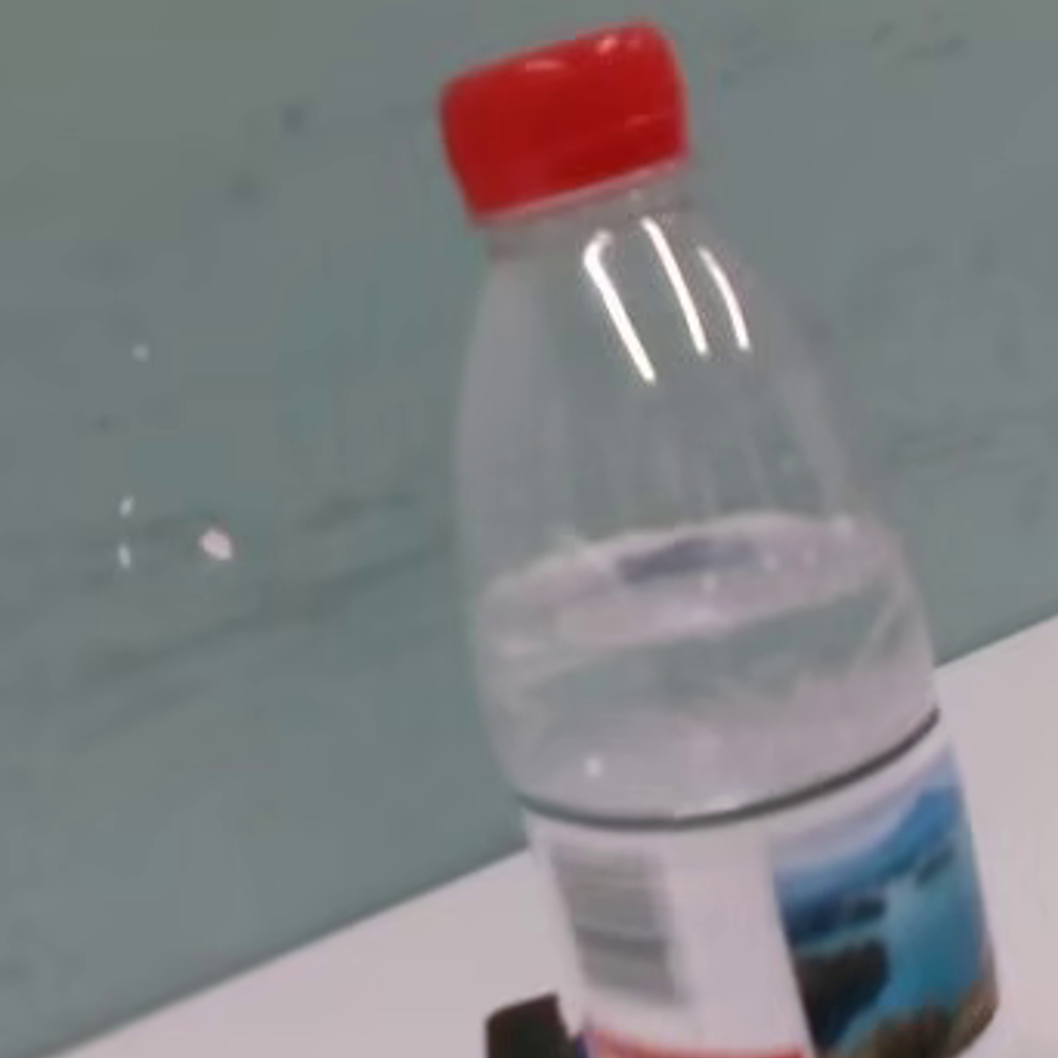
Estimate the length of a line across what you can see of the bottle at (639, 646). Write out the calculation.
Real size ≈ 6.1 cm
Opposite edges: (481, 691), (904, 573)
Size in the image = √((904 − 481)² + (691 − 573)²) = 439 px
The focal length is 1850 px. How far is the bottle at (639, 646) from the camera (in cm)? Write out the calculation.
Depth = focal length × real size / size in the image = 1850 × 6.1 / 439 = 25.7 cm
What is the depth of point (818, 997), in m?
0.25
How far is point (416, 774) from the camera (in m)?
0.57
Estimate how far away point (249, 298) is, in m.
0.52
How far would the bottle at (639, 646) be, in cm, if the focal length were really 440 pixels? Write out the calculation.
Depth = focal length × real size / size in the image = 440 × 6.1 / 439 = 6.1 cm
